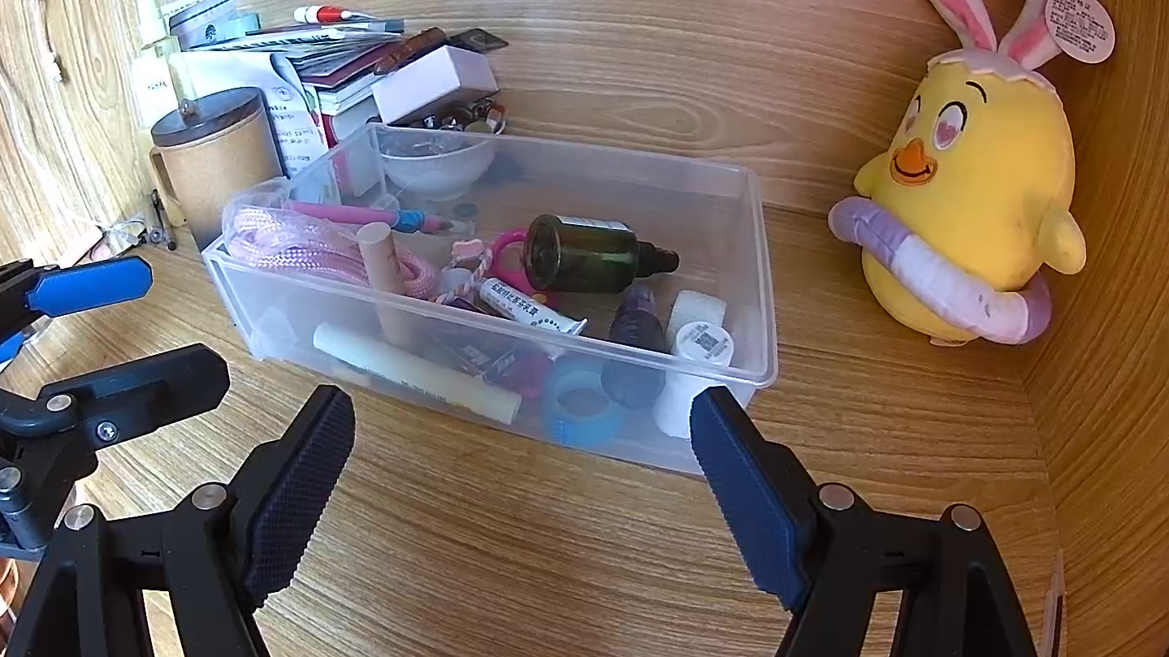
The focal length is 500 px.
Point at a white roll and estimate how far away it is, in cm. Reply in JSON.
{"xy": [693, 306], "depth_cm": 22.4}
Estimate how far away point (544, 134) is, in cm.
40.8
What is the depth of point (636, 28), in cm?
33.3
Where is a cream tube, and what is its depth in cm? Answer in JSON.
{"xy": [350, 347], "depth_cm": 22.2}
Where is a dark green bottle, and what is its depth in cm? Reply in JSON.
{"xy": [571, 255], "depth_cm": 24.7}
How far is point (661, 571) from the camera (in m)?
0.163
